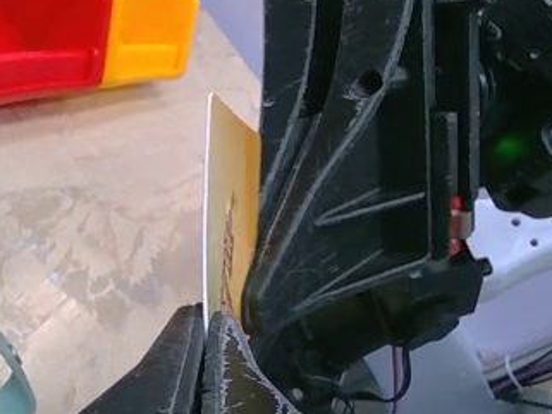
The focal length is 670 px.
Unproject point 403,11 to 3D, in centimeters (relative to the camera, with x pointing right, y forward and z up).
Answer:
(3.8, 20.2, 5.8)

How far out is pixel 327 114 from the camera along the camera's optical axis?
0.664ft

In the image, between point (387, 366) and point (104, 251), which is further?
point (387, 366)

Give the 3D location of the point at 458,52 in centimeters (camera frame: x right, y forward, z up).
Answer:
(6.1, 22.8, 5.2)

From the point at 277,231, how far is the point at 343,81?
53 mm

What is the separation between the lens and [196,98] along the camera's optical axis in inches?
24.89

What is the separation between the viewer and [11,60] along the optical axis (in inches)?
14.68

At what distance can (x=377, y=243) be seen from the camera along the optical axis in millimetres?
220

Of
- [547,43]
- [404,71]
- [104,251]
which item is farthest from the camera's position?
[104,251]

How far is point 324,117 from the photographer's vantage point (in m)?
0.202

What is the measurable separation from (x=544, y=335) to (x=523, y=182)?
0.544 m

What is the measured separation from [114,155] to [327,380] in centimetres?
23.7

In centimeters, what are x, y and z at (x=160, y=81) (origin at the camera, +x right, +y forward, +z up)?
(-10.3, 59.4, 11.2)

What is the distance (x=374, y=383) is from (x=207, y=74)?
33.9 cm

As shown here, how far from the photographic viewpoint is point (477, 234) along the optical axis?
0.472 metres

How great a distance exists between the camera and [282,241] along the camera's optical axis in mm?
182

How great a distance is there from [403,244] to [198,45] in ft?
1.701

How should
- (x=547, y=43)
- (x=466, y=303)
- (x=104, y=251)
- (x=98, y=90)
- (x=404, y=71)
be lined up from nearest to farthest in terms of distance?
(x=404, y=71) → (x=547, y=43) → (x=104, y=251) → (x=466, y=303) → (x=98, y=90)

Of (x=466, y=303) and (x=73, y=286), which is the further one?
(x=466, y=303)

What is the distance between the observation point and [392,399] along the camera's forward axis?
570 mm

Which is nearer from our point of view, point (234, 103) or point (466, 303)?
point (466, 303)

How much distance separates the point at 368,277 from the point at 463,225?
0.043 meters

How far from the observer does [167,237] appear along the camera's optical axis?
0.482 meters
